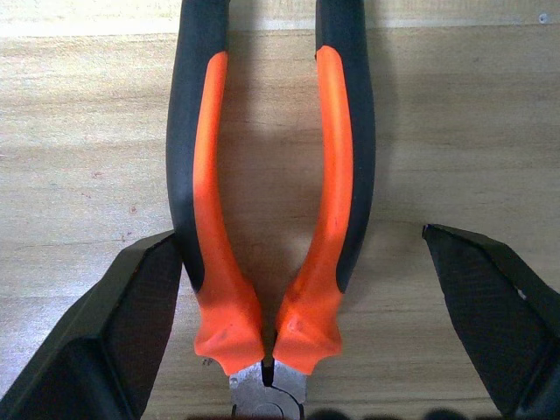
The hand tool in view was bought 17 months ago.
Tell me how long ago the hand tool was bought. 17 months ago
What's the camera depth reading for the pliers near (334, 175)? About 0.085 m
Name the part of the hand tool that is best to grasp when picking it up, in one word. handles
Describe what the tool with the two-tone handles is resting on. a wooden surface
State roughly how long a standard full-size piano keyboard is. A standard full-size piano keyboard is about 1.2 metres long.
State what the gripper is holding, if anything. nothing
